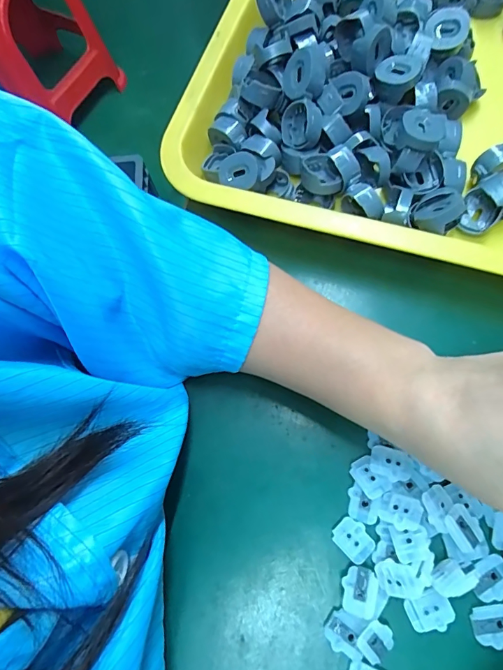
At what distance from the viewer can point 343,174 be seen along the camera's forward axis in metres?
0.258

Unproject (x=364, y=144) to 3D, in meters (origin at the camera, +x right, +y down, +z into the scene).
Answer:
(0.073, -0.124, 0.261)

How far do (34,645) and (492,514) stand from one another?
21.6 cm

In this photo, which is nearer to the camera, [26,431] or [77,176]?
[26,431]

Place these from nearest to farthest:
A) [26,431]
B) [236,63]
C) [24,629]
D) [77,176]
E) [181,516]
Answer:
[24,629]
[26,431]
[77,176]
[181,516]
[236,63]

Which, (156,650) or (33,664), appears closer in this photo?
(33,664)

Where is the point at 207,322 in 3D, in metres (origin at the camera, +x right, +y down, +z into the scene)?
(-0.022, -0.007, 0.202)

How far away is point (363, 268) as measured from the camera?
279mm

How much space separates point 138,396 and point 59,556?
0.238ft

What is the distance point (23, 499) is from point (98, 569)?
0.040m

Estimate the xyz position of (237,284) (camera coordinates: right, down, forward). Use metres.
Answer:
(-0.007, -0.026, 0.205)

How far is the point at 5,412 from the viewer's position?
153 mm

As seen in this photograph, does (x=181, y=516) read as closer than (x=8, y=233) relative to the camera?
No

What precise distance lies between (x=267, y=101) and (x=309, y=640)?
1.064 feet

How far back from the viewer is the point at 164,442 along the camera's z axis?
0.664 feet

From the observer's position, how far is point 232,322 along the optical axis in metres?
0.204

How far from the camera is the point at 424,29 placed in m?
0.270

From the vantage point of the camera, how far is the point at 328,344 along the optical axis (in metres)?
0.196

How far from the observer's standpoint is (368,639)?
19.4cm

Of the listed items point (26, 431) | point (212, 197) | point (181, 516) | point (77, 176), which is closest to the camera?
point (26, 431)

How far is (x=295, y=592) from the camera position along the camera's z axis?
21.5cm

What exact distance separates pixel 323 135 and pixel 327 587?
0.898ft

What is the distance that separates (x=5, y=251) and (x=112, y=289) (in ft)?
0.179
